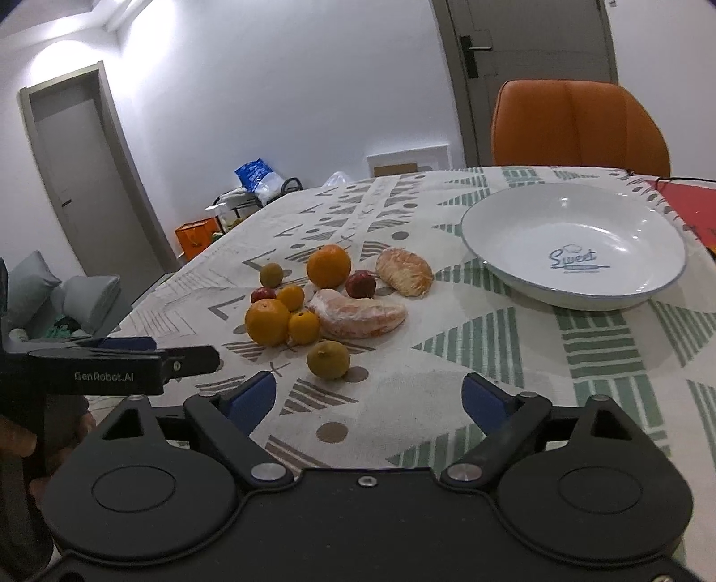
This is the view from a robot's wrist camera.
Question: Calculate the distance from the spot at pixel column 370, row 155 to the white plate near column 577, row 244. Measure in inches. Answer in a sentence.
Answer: The direct distance between the spot at pixel column 370, row 155 and the white plate near column 577, row 244 works out to 65.3 inches.

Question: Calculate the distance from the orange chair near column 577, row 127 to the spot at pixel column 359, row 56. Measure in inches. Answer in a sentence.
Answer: The direct distance between the orange chair near column 577, row 127 and the spot at pixel column 359, row 56 works out to 50.6 inches.

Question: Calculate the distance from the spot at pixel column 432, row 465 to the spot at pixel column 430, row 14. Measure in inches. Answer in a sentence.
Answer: The direct distance between the spot at pixel column 432, row 465 and the spot at pixel column 430, row 14 works out to 71.1 inches.

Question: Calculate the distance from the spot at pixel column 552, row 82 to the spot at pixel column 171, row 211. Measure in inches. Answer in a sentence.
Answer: The direct distance between the spot at pixel column 552, row 82 and the spot at pixel column 171, row 211 works out to 111.3 inches.

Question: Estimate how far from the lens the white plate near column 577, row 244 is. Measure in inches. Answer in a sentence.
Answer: Looking through the camera, the white plate near column 577, row 244 is about 10.6 inches away.

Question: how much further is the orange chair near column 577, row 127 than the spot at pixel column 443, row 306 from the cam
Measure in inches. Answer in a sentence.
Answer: Subtracting the depth of the spot at pixel column 443, row 306 from that of the orange chair near column 577, row 127 gives 14.4 inches.

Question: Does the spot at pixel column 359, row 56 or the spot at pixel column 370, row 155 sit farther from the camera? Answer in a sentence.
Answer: Between the spot at pixel column 359, row 56 and the spot at pixel column 370, row 155, the more distant from the lens is the spot at pixel column 370, row 155.

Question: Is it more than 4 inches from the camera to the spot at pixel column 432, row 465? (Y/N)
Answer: Y.

